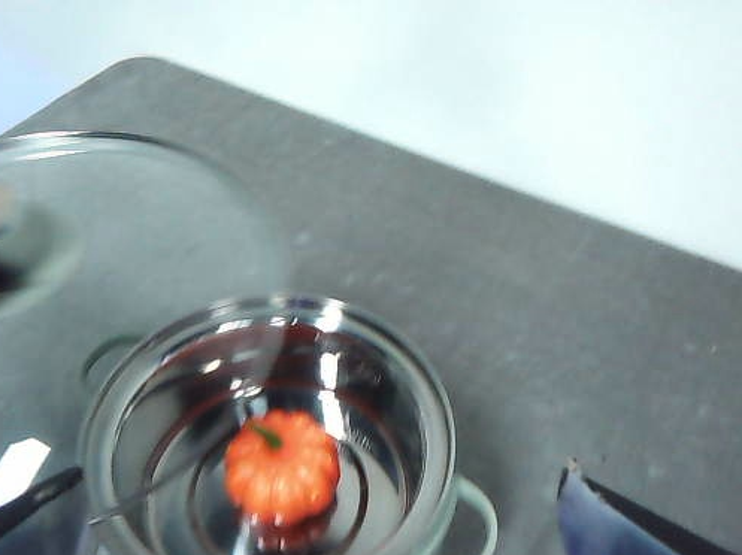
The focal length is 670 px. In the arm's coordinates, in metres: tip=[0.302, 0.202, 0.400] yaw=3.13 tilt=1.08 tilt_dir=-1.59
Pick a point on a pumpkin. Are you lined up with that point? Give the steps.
Pumpkin: pixel (281, 466)
Spot straight below the gripper: below the picture
Offset right in the picture ≈ -0.021 m
Offset up in the picture ≈ 0.167 m
Picture right, in the arm's axes = (cos(yaw), sin(yaw)) = (cos(3.13), sin(3.13)) = (-1.000, 0.012)
Picture up, in the arm's axes = (-sin(yaw), cos(yaw)) = (-0.012, -1.000)
Move = offset right × picture right + offset up × picture up = -0.021 × (-1.000, 0.012) + 0.167 × (-0.012, -1.000) = (0.019, -0.167) m
Goal = tip + move = (0.302, 0.202) + (0.019, -0.167) = (0.321, 0.035) m
Length of the move = √(0.019² + (-0.167)²) = 0.168 m
Lined up (within 0.02 m)? 0.168 ≥ 0.02, so no
